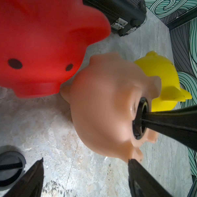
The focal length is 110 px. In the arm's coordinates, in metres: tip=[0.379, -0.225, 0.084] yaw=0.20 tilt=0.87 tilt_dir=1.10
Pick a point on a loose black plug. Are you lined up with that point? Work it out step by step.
Loose black plug: pixel (5, 170)
Going straight down, the gripper lands at: (54, 147)
Offset right in the picture ≈ -0.054 m
Offset up in the picture ≈ -0.015 m
Picture right, in the arm's axes = (cos(yaw), sin(yaw)) = (cos(0.20), sin(0.20)) = (0.980, 0.199)
Picture up, in the arm's axes = (-sin(yaw), cos(yaw)) = (-0.199, 0.980)
Move = offset right · picture right + offset up · picture up = -0.054 · (0.980, 0.199) + (-0.015) · (-0.199, 0.980) = (-0.050, -0.025) m
Target = tip + move = (0.379, -0.225) + (-0.050, -0.025) = (0.329, -0.250) m
Length of the move = √((-0.050)² + (-0.025)²) = 0.056 m
Lined up (within 0.02 m)? 0.056 ≥ 0.02, so no
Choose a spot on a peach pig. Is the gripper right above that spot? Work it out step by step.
Peach pig: pixel (104, 109)
Going straight down, the gripper lands at: (54, 147)
Offset right in the picture ≈ 0.018 m
Offset up in the picture ≈ 0.044 m
Picture right, in the arm's axes = (cos(yaw), sin(yaw)) = (cos(0.20), sin(0.20)) = (0.980, 0.199)
Picture up, in the arm's axes = (-sin(yaw), cos(yaw)) = (-0.199, 0.980)
Move = offset right · picture right + offset up · picture up = 0.018 · (0.980, 0.199) + 0.044 · (-0.199, 0.980) = (0.009, 0.047) m
Target = tip + move = (0.379, -0.225) + (0.009, 0.047) = (0.388, -0.178) m
Length of the move = √(0.009² + 0.047²) = 0.048 m
Lined up (within 0.02 m)? 0.048 ≥ 0.02, so no
